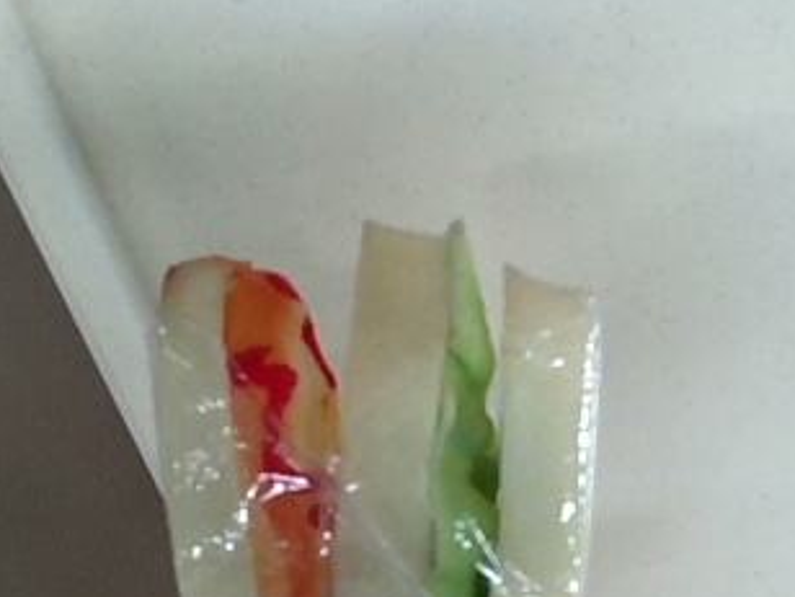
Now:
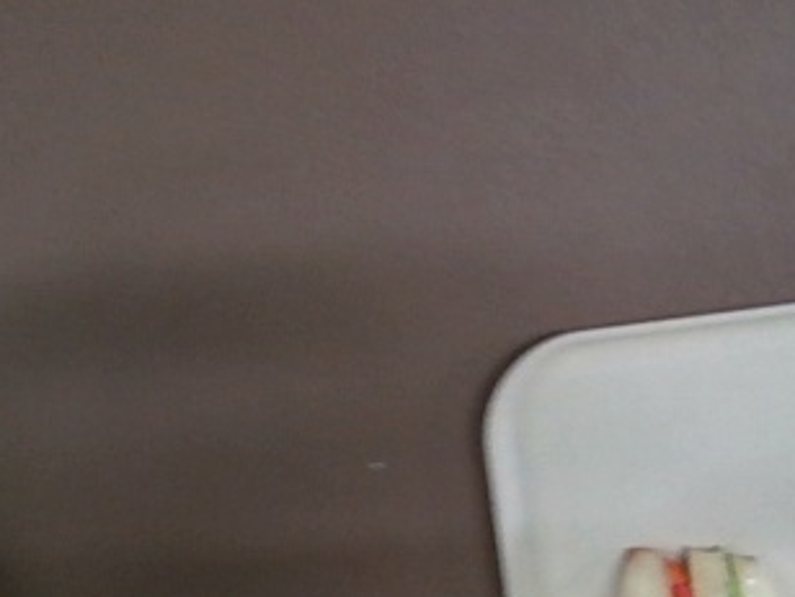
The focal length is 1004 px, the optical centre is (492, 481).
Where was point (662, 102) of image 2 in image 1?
out of view
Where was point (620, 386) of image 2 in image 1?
out of view
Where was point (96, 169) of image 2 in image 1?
out of view
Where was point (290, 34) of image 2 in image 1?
out of view
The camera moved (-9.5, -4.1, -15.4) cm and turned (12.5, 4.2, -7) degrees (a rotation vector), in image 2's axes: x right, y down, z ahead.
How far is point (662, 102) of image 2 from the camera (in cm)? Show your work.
Same point in image 1: out of view, so can't triangulate
Depth ≈ 30.7 cm
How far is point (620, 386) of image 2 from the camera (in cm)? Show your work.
Same point in image 1: out of view, so can't triangulate
Depth ≈ 32.8 cm
